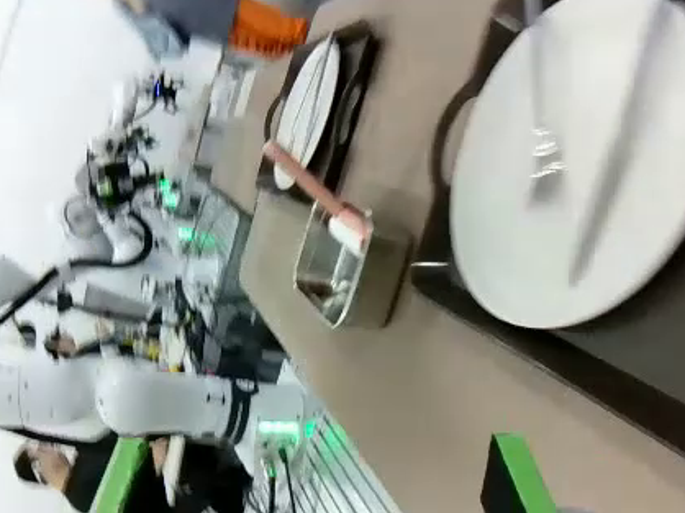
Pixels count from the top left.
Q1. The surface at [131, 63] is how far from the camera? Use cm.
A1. 399.1 cm

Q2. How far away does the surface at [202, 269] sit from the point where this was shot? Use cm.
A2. 215.9 cm

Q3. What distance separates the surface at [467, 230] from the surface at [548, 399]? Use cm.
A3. 16.2 cm

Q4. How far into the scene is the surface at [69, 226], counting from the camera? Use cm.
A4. 111.7 cm

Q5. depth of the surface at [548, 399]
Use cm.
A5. 38.9 cm

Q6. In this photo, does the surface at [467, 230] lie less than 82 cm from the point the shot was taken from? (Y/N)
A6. Y

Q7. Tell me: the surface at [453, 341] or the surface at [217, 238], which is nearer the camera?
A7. the surface at [453, 341]

